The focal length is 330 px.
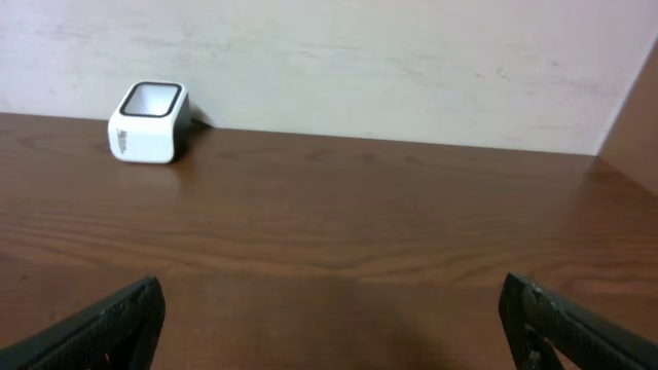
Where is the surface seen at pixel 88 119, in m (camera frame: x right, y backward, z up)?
(-0.432, -0.602, 0.116)

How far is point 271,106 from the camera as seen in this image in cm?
59.6

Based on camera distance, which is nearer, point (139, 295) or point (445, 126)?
point (139, 295)

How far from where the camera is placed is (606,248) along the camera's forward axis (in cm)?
40.0

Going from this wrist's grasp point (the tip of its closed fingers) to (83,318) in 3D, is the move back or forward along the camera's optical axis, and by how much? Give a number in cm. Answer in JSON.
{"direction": "back", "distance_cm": 2.6}

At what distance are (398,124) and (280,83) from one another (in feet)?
0.739

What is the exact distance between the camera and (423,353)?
264 millimetres

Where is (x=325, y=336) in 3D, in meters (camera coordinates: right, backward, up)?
(0.000, -0.270, -0.124)

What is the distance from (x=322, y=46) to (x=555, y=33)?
0.380 metres

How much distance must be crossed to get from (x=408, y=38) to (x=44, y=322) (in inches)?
22.41

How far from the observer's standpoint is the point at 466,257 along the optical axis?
1.195 feet

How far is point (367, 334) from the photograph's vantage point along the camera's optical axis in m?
0.274

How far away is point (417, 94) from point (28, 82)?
677 millimetres

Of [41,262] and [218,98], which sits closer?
[41,262]

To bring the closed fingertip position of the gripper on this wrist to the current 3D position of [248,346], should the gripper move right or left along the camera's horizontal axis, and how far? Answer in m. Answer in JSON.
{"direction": "left", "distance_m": 0.060}

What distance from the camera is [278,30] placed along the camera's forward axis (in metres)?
0.534

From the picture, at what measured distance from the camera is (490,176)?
538 millimetres

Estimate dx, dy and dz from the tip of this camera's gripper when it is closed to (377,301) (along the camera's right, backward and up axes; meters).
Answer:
(0.047, -0.209, -0.073)

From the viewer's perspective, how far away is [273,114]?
0.604 m

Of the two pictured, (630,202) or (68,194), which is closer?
(68,194)

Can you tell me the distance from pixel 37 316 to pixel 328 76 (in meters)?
0.482

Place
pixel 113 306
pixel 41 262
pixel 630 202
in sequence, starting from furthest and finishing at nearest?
pixel 630 202, pixel 41 262, pixel 113 306

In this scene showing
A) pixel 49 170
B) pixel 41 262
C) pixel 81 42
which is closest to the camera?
pixel 41 262

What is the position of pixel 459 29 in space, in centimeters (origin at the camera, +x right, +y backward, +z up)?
(21.4, -53.4, 24.9)

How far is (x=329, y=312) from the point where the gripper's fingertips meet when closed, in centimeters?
21.0

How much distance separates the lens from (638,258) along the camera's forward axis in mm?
388

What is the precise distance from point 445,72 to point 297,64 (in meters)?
0.252
